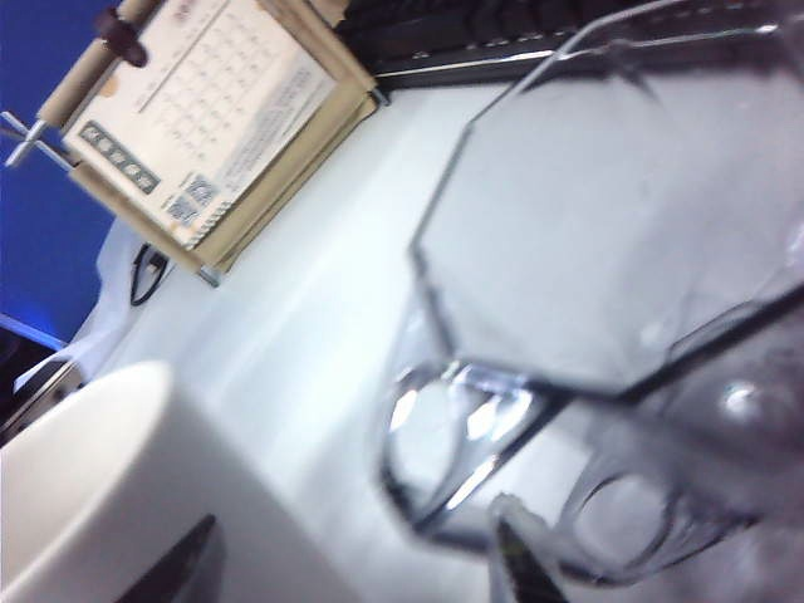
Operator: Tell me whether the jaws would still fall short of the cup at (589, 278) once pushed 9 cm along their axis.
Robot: Yes.
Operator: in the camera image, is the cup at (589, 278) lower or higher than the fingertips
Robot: Higher.
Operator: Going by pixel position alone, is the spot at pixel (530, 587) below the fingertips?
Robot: Yes.
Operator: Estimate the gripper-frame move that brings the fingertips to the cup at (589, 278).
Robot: Right by 74 mm, down by 23 mm and forward by 125 mm.
